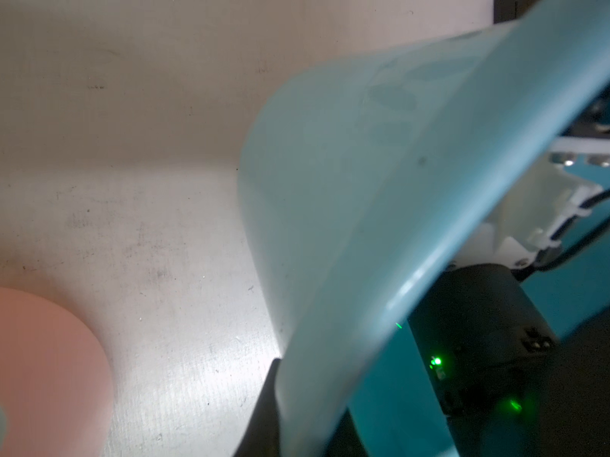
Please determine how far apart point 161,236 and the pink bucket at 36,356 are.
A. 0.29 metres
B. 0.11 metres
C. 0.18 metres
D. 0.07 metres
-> B. 0.11 metres
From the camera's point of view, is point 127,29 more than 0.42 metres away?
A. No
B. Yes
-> A. No
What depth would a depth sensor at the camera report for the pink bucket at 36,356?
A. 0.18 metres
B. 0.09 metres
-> A. 0.18 metres
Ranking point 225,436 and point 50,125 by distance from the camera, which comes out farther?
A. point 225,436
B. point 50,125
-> A. point 225,436
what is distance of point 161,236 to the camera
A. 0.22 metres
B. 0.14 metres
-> A. 0.22 metres
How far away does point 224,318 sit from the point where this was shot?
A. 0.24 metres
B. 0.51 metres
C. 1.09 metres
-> A. 0.24 metres
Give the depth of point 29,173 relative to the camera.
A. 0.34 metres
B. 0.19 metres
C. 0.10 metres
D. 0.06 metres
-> B. 0.19 metres
